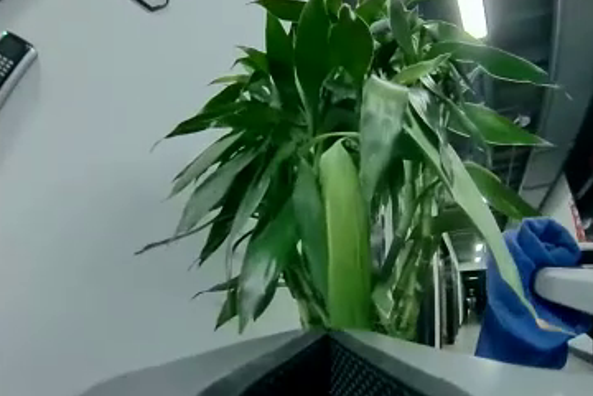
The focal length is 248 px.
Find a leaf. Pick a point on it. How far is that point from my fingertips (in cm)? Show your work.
Where the fingertips would meet: at (340, 323), depth ≈ 11.0 cm
Leaf: at (343, 234), depth ≈ 18.1 cm
Forward = object depth - fingertip depth = 18.1 - 11.0 = 7.1 cm
Right of the fingertips ≈ 0.7 cm
Down from the fingertips ≈ -3.4 cm
Distance = √(forward² + right² + down²) = √(7.1² + 0.7² + (-3.4)²) = 7.9 cm
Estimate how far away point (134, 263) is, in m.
0.409
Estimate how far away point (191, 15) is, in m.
0.579
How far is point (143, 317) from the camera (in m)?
0.402
